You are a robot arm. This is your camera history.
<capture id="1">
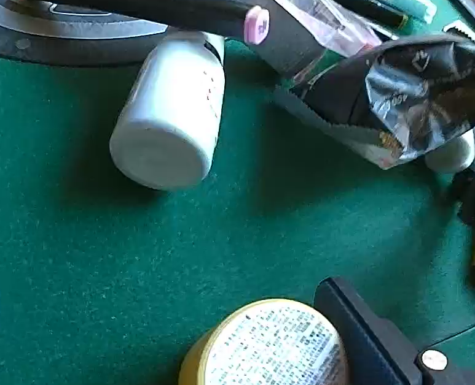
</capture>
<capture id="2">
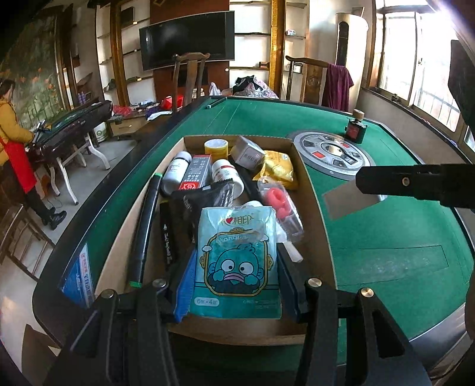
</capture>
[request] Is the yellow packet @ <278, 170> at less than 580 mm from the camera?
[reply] Yes.
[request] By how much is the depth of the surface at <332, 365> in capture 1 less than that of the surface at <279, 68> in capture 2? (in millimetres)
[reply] 1634 mm.
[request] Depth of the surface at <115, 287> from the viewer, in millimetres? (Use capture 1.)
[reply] Approx. 116 mm.
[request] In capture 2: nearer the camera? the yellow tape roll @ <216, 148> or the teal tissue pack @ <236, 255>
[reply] The teal tissue pack.
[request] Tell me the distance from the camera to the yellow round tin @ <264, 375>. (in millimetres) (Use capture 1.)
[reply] Approx. 81 mm.
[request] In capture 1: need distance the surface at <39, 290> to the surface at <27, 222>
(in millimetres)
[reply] Approx. 26 mm.
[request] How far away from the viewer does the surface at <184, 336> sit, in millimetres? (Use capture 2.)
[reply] Approx. 127 mm.
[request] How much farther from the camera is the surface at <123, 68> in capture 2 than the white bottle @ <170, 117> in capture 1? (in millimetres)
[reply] 1636 mm.
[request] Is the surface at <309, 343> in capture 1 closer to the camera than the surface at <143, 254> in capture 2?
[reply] Yes.
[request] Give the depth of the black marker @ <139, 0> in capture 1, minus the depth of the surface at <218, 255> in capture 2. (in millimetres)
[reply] 46 mm.
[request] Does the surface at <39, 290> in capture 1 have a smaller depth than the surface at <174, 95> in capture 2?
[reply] Yes.
